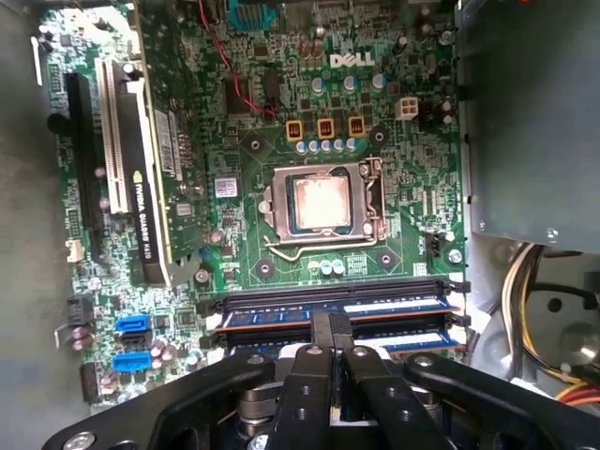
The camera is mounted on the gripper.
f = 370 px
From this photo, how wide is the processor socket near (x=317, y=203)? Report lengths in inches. 1.8
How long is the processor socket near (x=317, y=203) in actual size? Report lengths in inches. 2.9
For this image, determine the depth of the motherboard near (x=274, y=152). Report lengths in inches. 8.8
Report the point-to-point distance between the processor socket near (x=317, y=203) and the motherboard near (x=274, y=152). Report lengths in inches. 1.6
